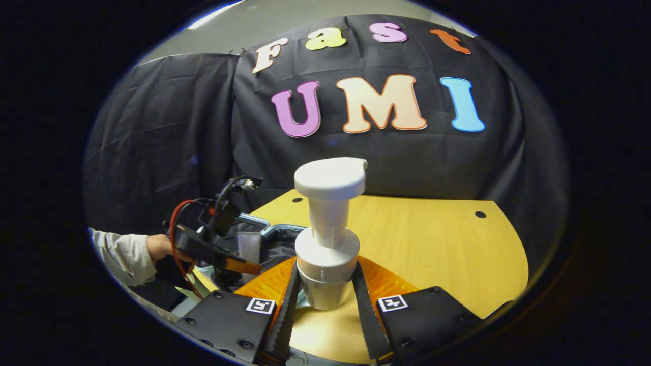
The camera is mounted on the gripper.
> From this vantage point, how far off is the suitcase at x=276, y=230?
48.7 cm
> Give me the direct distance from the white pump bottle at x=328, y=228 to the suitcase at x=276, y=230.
45.0 cm
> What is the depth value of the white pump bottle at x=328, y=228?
8.6 cm
